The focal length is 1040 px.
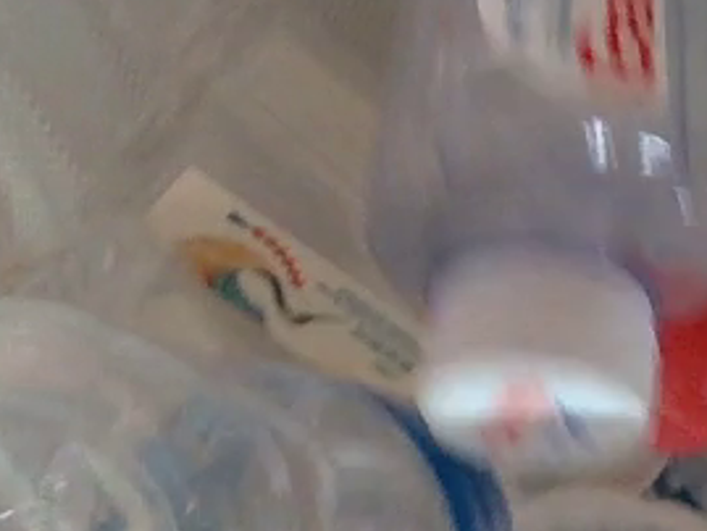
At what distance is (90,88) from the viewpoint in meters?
0.247

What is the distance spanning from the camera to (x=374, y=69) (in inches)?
10.47

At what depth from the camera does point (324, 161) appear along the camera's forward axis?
253 millimetres

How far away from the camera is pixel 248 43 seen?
0.272m

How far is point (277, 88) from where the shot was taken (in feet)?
0.873

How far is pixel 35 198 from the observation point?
22.8 centimetres

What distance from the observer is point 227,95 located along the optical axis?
0.270m

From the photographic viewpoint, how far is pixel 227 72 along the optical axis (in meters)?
0.272

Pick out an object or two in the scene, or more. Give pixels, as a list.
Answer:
- red-labelled bottle [576,1]

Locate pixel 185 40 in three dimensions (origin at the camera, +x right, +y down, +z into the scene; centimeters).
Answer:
(-4.1, -5.5, 26.4)
